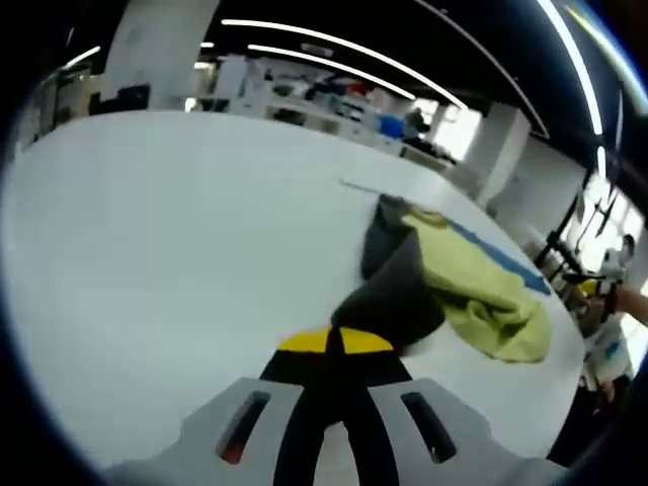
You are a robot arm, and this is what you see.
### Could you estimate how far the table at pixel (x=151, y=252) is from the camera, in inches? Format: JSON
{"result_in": 5.6}

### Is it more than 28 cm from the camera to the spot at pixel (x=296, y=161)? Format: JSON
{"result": true}

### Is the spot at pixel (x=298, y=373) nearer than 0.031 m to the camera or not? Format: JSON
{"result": false}

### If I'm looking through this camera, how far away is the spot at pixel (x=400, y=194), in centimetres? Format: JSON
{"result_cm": 47.7}

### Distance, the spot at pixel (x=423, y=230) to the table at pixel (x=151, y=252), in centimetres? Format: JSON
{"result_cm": 38.3}

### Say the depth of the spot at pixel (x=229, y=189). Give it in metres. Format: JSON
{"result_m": 0.267}

